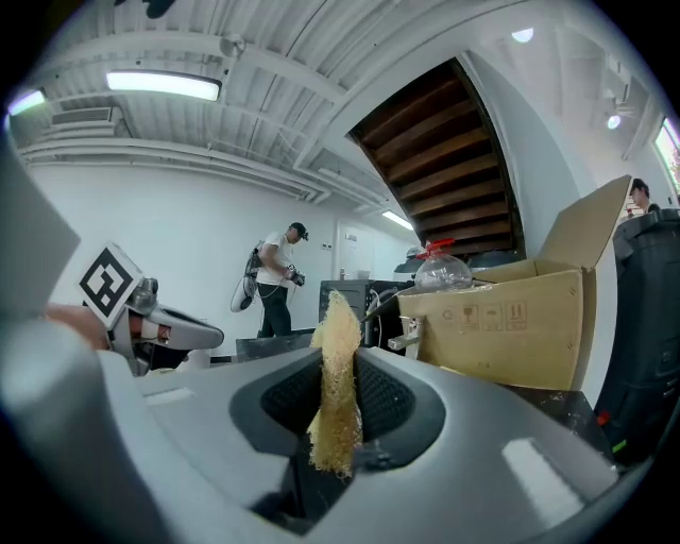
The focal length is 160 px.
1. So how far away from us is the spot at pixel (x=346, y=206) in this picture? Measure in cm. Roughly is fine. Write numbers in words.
three hundred seventeen centimetres
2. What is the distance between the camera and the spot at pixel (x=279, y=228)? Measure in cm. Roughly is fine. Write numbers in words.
two hundred thirty-five centimetres
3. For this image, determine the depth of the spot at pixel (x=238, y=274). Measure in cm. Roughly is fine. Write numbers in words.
one hundred ninety-three centimetres
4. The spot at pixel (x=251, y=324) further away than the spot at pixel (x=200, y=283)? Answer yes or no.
yes
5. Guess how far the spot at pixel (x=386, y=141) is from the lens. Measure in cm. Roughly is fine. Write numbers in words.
one hundred forty-nine centimetres
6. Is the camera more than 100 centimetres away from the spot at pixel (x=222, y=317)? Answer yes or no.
yes
